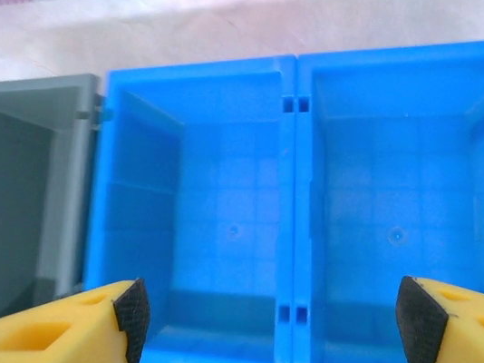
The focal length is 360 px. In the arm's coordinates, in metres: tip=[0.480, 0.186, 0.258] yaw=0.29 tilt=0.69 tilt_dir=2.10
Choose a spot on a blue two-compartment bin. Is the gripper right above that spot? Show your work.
Blue two-compartment bin: at (297, 259)
Going straight down, the gripper lands at: (312, 264)
Offset right in the image ≈ -0.009 m
Offset up in the image ≈ 0.003 m
Image right, in the arm's axes = (cos(yaw), sin(yaw)) = (cos(0.29), sin(0.29)) = (0.958, 0.286)
Image up, in the arm's axes = (-sin(yaw), cos(yaw)) = (-0.286, 0.958)
Move = offset right × image right + offset up × image up = -0.009 × (0.958, 0.286) + 0.003 × (-0.286, 0.958) = (-0.009, 0.000) m
Target = tip + move = (0.480, 0.186) + (-0.009, 0.000) = (0.471, 0.186) m
Distance to move = √((-0.009)² + 0.000²) = 0.009 m
Lined up (within 0.02 m)? 0.009 < 0.02, so yes
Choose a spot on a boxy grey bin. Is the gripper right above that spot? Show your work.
Boxy grey bin: at (37, 122)
Going straight down, the gripper lands at: (312, 264)
Offset right in the image ≈ -0.290 m
Offset up in the image ≈ 0.140 m
Image right, in the arm's axes = (cos(yaw), sin(yaw)) = (cos(0.29), sin(0.29)) = (0.958, 0.286)
Image up, in the arm's axes = (-sin(yaw), cos(yaw)) = (-0.286, 0.958)
Move = offset right × image right + offset up × image up = -0.290 × (0.958, 0.286) + 0.140 × (-0.286, 0.958) = (-0.318, 0.051) m
Target = tip + move = (0.480, 0.186) + (-0.318, 0.051) = (0.162, 0.237) m
Distance to move = √((-0.318)² + 0.051²) = 0.322 m
Lined up (within 0.02 m)? 0.322 ≥ 0.02, so no
